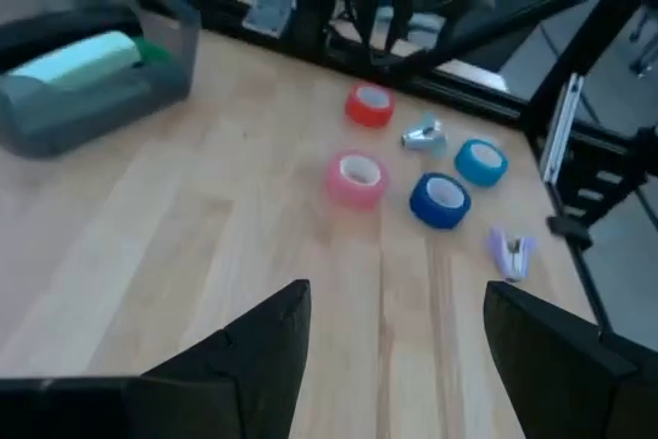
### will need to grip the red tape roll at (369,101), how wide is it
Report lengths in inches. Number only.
2.2

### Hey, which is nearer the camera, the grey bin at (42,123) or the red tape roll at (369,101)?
grey bin

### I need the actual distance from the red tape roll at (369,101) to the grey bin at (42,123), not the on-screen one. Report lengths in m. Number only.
0.326

